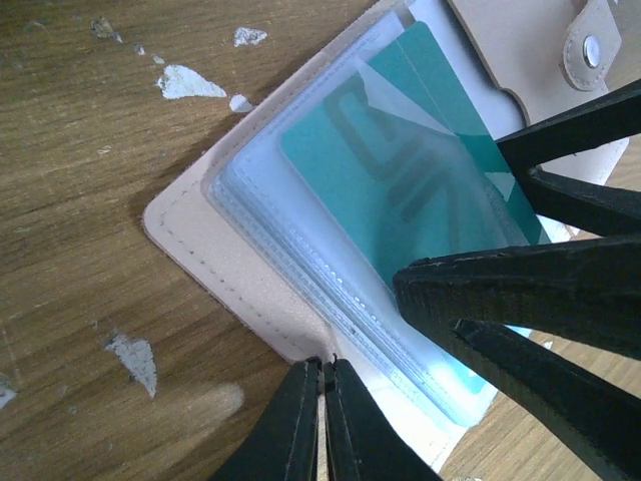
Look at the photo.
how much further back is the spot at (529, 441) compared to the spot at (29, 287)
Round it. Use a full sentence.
From the viewpoint, the spot at (529, 441) is farther than the spot at (29, 287) by approximately 7 centimetres.
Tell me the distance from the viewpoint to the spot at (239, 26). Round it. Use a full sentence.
The camera sees the spot at (239, 26) at a depth of 9 centimetres.
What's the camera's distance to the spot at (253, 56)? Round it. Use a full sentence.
The camera sees the spot at (253, 56) at a depth of 9 centimetres.
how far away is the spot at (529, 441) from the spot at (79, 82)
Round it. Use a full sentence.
The straight-line distance between the spot at (79, 82) and the spot at (529, 441) is 17 centimetres.
